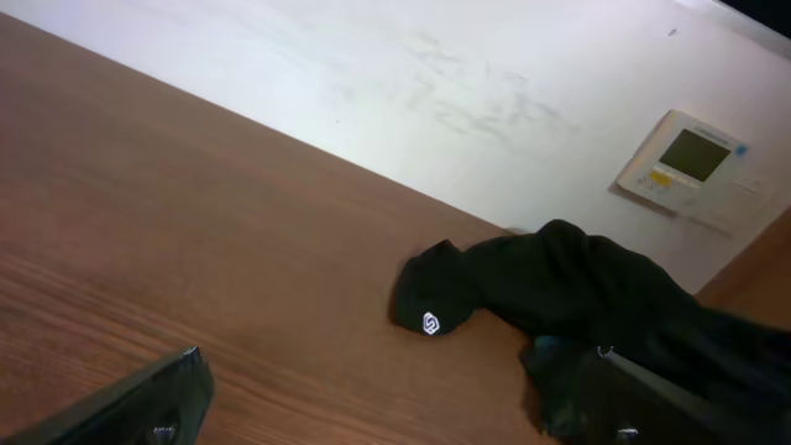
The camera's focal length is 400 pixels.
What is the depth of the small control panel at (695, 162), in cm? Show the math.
Actual size ≈ 13.2 cm
Edges: (673, 210), (712, 127)
Size in the image = √((712 - 673)² + (210 - 127)²) = 92 px
Distance = focal length · actual size / size in the image = 400 · 13.2 / 92 = 57.4 cm
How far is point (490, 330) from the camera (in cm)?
41.2
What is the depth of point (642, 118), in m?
0.57
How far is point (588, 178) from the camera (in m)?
0.62
